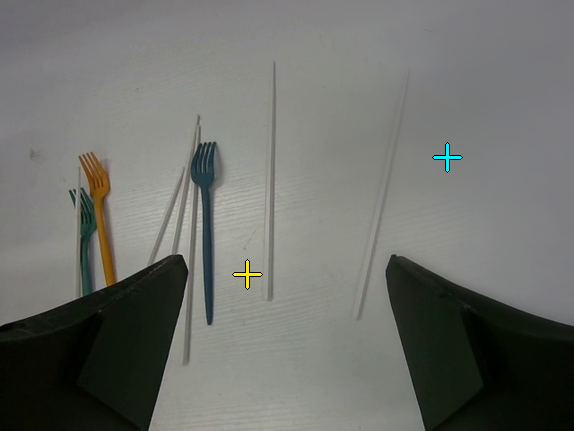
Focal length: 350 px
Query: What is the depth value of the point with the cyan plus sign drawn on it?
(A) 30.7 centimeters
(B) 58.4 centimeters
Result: A
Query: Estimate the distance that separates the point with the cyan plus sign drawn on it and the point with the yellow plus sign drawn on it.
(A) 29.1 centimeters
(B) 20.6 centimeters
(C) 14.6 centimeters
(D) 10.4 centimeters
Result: B
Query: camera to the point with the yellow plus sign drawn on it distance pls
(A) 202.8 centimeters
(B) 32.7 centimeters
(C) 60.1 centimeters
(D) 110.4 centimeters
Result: B
